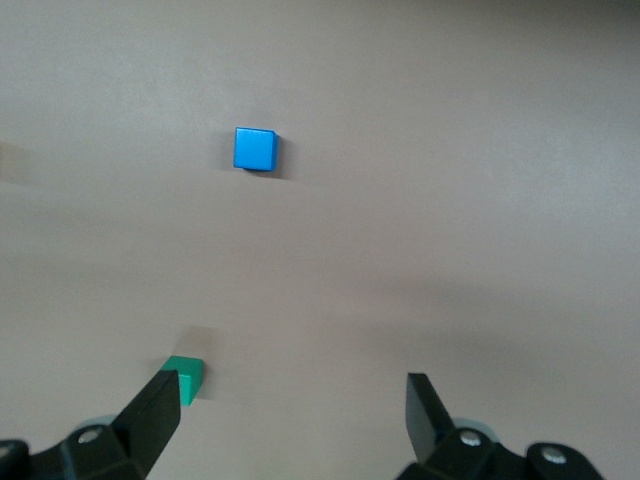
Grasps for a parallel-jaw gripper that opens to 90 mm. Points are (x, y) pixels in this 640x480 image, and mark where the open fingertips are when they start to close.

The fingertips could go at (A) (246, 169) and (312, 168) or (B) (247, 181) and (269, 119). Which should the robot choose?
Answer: B

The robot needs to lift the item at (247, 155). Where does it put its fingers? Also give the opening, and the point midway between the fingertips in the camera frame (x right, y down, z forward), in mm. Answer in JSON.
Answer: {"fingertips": [[231, 148], [285, 152]], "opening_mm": 72, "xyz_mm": [-85, -121, 515]}

